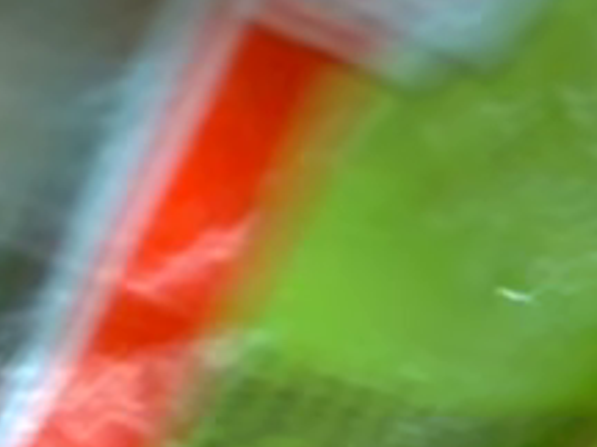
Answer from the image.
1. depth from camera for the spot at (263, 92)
0.096m
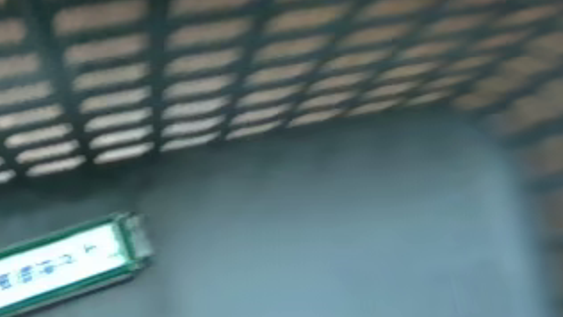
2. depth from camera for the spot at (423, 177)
0.357m
